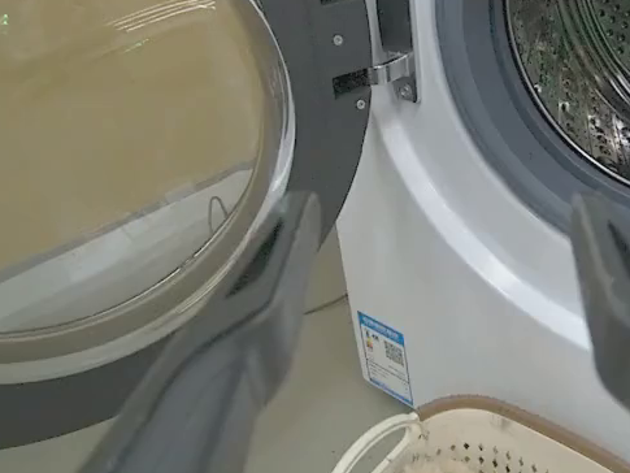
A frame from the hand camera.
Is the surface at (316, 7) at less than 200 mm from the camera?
no

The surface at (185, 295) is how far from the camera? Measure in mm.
~447 mm

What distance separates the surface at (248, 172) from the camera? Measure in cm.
~43.6 cm

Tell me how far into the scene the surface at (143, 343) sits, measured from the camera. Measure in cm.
~44.2 cm

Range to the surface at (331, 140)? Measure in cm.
~50.6 cm

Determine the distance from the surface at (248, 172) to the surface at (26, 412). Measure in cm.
~22.7 cm

